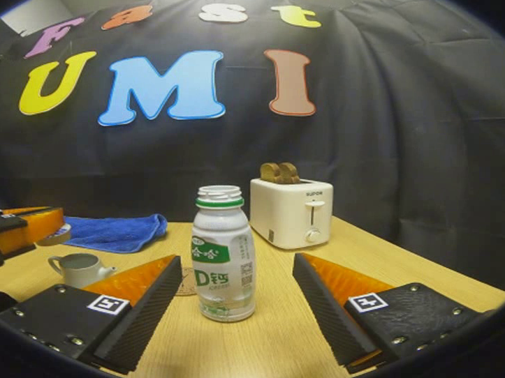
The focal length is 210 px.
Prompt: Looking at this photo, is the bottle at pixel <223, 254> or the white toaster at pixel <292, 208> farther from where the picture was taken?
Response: the white toaster

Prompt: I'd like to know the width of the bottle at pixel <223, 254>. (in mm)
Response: approximately 59 mm

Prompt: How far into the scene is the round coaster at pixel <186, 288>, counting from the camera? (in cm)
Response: approximately 27 cm

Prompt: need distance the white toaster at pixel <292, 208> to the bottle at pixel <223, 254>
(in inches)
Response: approximately 9 in

